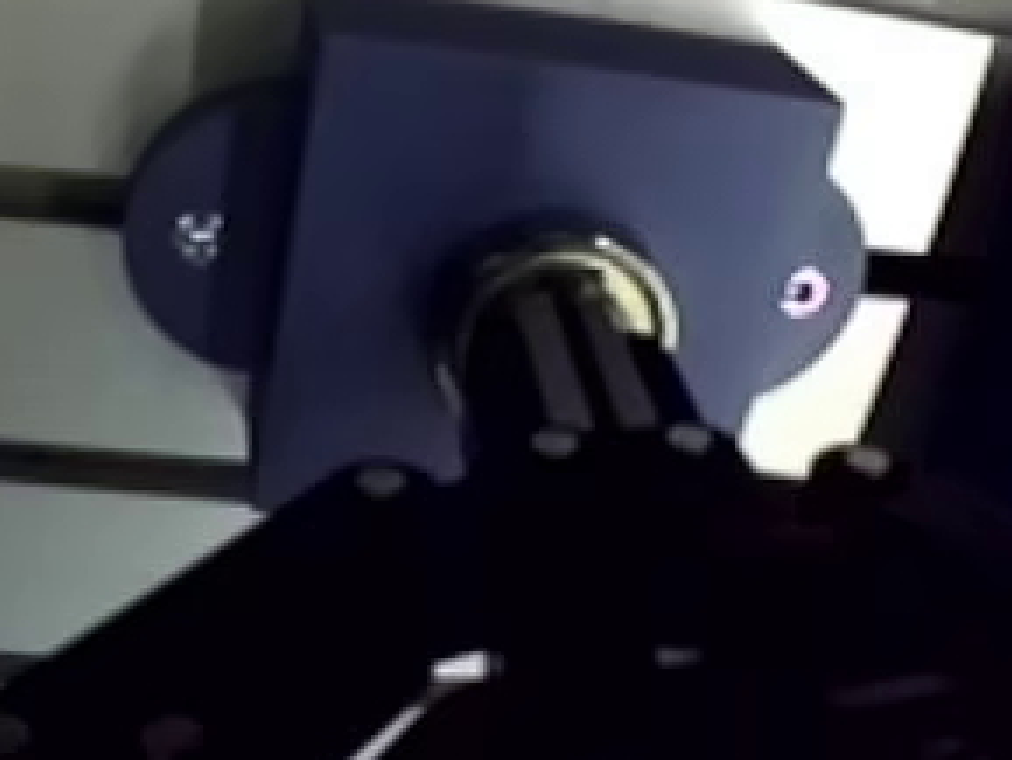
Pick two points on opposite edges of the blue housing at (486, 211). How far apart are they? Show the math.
Physical size: about 10.3 cm
Opposite edges: (127, 279), (829, 148)
Apparent size = sqrt((829 - 127)^2 + (279 - 148)^2) = 714 px
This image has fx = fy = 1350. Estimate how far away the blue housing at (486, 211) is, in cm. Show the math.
Distance from the camera = focal length * physical size / apparent size = 1350 * 10.3 / 714 = 19.5 cm
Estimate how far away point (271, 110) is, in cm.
18.7
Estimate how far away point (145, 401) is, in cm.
21.8
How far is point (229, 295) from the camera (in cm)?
19.7
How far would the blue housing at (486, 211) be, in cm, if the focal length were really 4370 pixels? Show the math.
Distance from the camera = focal length * physical size / apparent size = 4370 * 10.3 / 714 = 63.0 cm
